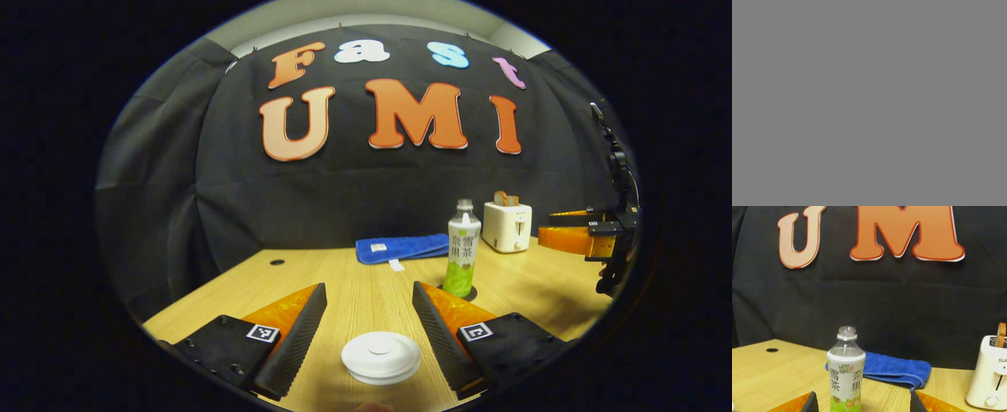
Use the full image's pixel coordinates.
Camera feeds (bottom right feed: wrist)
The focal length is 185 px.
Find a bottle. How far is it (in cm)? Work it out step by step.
Location: (845, 379)
Endpoints: (829, 377), (862, 377)
Size in pixels = 862 - 829 = 33 px
True size ~ 4.9 cm
Distance from the camera = focal length * true size / size in pixels = 185 * 4.9 / 33 = 27.5 cm
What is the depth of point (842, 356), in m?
0.253
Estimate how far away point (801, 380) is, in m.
0.462
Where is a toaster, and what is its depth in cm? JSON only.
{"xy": [999, 378], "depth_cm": 28.4}
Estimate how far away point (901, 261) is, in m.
0.577
